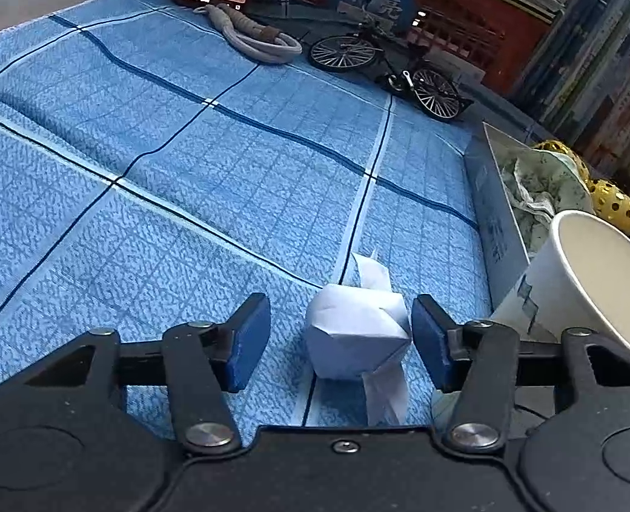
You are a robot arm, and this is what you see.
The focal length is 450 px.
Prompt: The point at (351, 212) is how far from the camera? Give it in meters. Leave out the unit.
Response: 0.244

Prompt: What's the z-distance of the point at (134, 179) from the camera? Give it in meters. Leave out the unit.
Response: 0.191

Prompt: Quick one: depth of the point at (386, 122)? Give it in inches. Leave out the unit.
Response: 12.9

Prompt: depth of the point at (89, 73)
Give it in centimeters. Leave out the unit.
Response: 22.7

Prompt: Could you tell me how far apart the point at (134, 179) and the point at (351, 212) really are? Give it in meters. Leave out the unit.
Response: 0.115

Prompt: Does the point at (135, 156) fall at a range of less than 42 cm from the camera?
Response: yes

